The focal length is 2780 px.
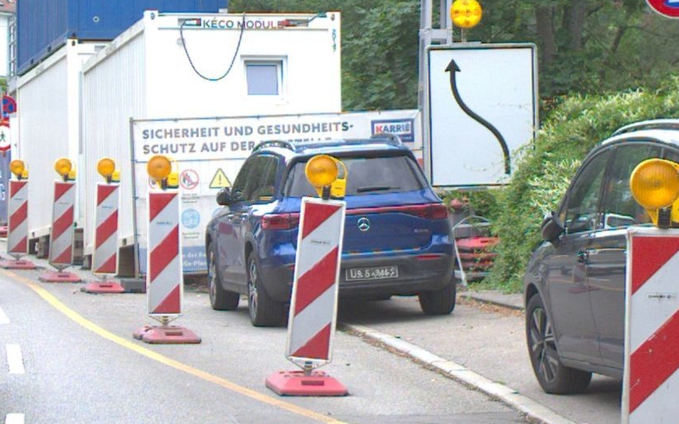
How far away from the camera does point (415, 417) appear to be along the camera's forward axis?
54.0 ft

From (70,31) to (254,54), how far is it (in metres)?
10.1

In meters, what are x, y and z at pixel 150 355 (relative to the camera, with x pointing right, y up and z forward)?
(-1.42, -1.07, 20.96)

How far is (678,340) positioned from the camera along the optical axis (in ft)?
38.1

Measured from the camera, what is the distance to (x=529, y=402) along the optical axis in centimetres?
1722

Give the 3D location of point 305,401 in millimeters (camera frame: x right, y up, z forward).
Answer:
(-211, -1177, 17362)

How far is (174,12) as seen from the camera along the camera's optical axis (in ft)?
112

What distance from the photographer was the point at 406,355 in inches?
835

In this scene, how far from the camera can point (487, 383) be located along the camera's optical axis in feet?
61.4

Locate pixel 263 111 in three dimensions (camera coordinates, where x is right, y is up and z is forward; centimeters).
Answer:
(-93, 123, 3418)

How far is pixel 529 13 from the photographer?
38710 mm

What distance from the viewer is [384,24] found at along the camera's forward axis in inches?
1624

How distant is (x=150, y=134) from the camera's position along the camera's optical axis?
117 feet
